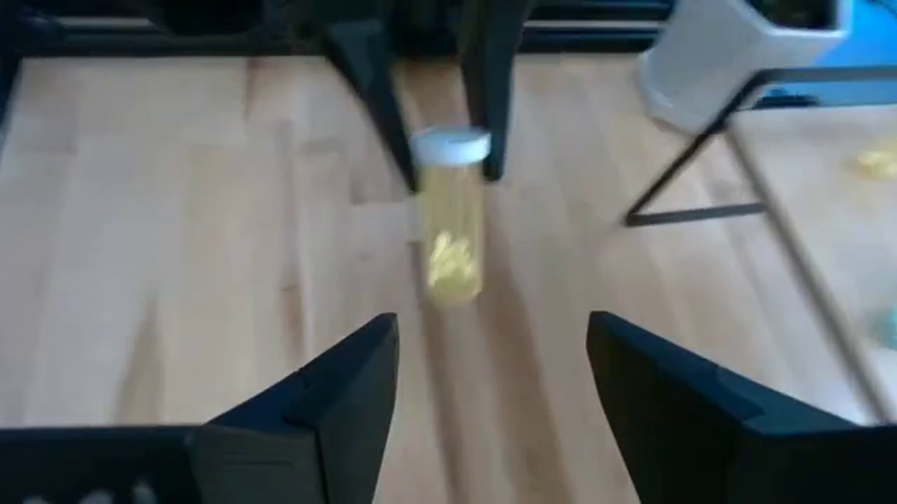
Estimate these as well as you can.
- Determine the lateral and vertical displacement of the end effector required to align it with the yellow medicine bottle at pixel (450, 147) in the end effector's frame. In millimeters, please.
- left 13 mm, then up 34 mm
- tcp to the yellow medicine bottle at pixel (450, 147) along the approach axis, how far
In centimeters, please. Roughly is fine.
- 6 cm
